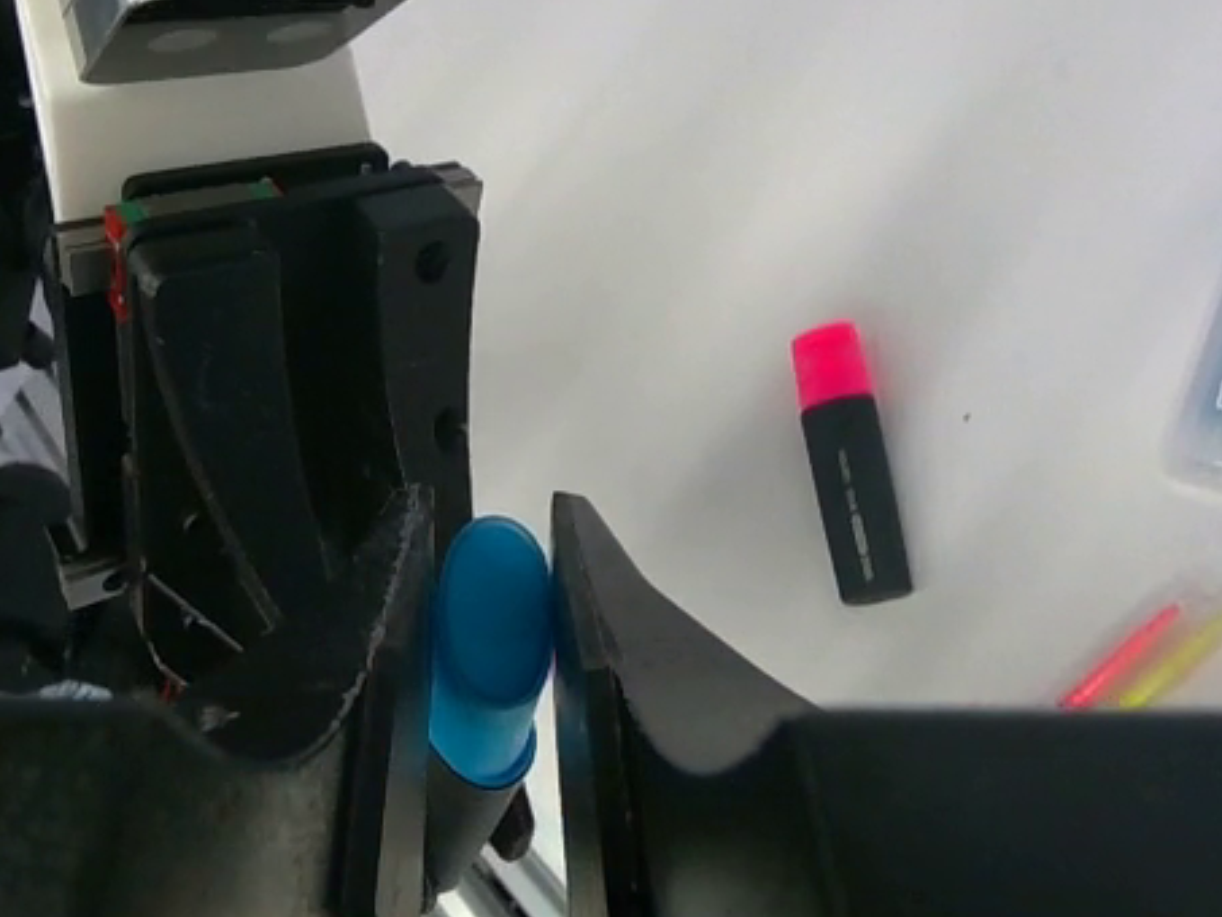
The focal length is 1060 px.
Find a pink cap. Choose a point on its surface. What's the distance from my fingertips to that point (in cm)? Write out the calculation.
Where the fingertips would meet: pixel (491, 521), depth ≈ 14.9 cm
Pink cap: pixel (826, 351), depth ≈ 39.5 cm
Forward = object depth - fingertip depth = 39.5 - 14.9 = 24.6 cm
Right of the fingertips ≈ 12.2 cm
Down from the fingertips ≈ -3.1 cm
Distance = √(forward² + right² + down²) = √(24.6² + 12.2² + (-3.1)²) = 27.6 cm
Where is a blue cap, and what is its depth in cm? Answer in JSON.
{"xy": [497, 581], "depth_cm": 13.1}
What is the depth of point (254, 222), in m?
0.17
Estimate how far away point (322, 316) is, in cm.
18.9
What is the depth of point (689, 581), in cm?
40.4
